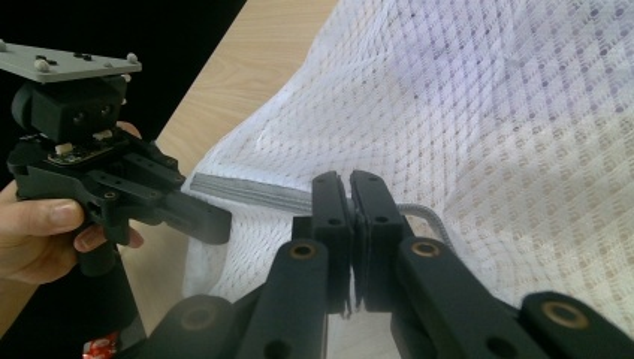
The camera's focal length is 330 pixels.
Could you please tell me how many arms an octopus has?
An octopus has eight arms.
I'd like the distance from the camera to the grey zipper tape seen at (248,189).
0.152 metres.
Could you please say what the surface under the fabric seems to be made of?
It seems to be made of light-coloured wood or a wood-look laminate.
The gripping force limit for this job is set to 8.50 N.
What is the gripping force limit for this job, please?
8.50 N
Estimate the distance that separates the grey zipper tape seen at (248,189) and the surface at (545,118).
0.127 metres.
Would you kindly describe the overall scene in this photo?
A white mesh fabric item with a grey strip along it lies on a light wooden surface. The dark jaws of a gripper reach in from the bottom, while a hand on the left holds another black gripper device near the fabric's edge.
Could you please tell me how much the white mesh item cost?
The photo can't show that.
